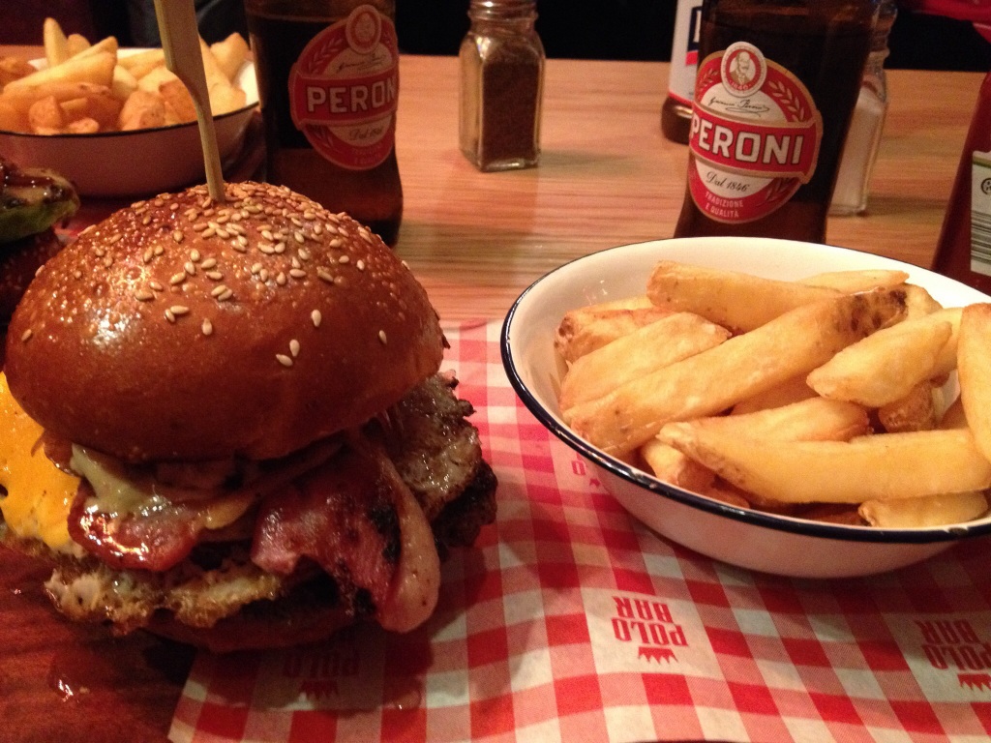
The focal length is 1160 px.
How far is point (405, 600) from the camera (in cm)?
28.7
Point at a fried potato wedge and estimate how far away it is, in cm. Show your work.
Position in the image: (734, 370)
Edges: (582, 435), (903, 295)
Size in the image = √((903 − 582)² + (435 − 295)²) = 350 px
Actual size ≈ 9.3 cm
Depth = focal length × actual size / size in the image = 1160 × 9.3 / 350 = 30.8 cm
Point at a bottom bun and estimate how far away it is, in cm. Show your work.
Position in the image: (263, 622)
Edges: (145, 628), (353, 618)
Size in the image = √((353 − 145)² + (628 − 618)²) = 208 px
Actual size ≈ 5.2 cm
Depth = focal length × actual size / size in the image = 1160 × 5.2 / 208 = 29.0 cm
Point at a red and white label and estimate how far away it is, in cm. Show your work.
Position in the image: (749, 134)
Edges: (747, 220), (753, 45)
Size in the image = √((753 − 747)² + (220 − 45)²) = 175 px
Actual size ≈ 6.3 cm
Depth = focal length × actual size / size in the image = 1160 × 6.3 / 175 = 41.8 cm
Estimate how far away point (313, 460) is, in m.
0.299
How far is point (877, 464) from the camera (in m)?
0.285
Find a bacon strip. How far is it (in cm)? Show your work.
Position in the image: (337, 526)
Edges: (278, 574), (397, 475)
Size in the image = √((397 − 278)² + (574 − 475)²) = 155 px
Actual size ≈ 3.9 cm
Depth = focal length × actual size / size in the image = 1160 × 3.9 / 155 = 29.2 cm
